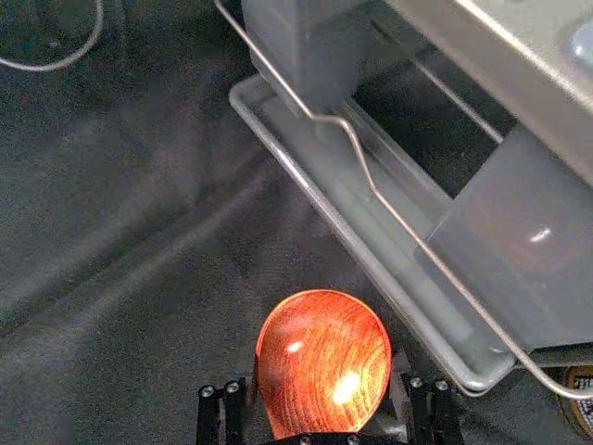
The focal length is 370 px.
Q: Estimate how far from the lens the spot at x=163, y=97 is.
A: 26.9 centimetres.
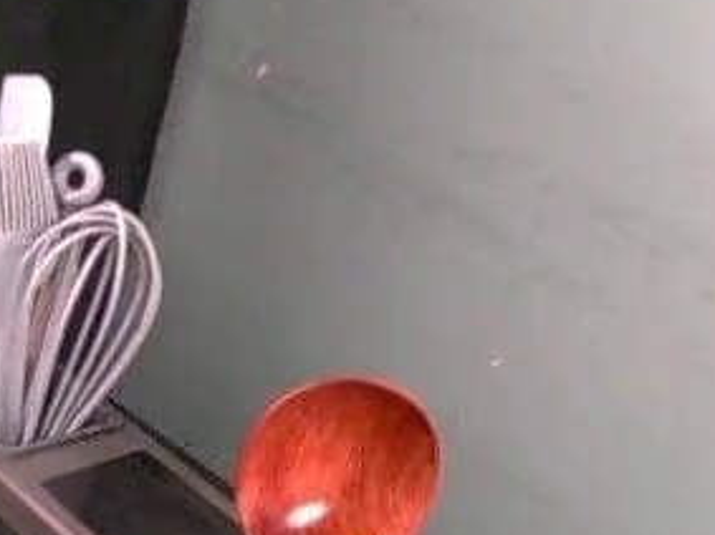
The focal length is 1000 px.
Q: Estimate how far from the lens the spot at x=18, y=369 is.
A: 34.0 centimetres.
